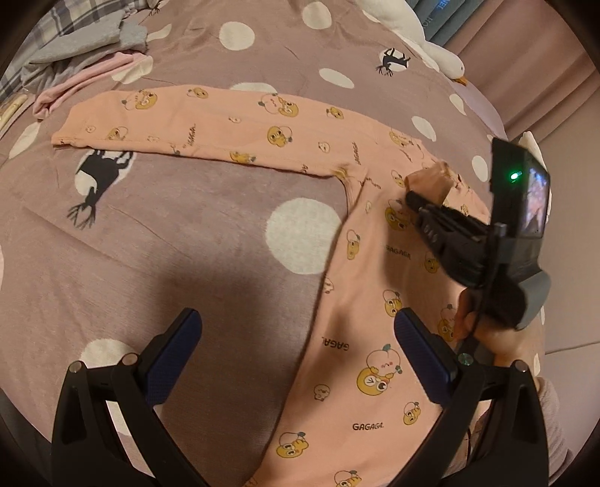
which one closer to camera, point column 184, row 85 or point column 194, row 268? point column 194, row 268
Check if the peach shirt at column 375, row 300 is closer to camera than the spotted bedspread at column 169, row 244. no
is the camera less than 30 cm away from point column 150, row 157 yes
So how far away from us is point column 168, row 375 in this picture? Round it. 7 cm
